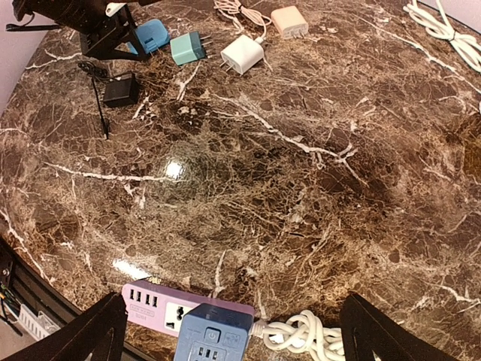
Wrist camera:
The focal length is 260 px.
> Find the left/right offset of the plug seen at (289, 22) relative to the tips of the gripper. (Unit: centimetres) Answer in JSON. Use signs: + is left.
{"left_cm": -7.8}
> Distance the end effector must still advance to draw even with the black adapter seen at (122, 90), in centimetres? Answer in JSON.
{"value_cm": 29.5}
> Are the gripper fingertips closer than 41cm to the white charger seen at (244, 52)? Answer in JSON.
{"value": true}
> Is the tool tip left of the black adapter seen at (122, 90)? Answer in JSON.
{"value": false}
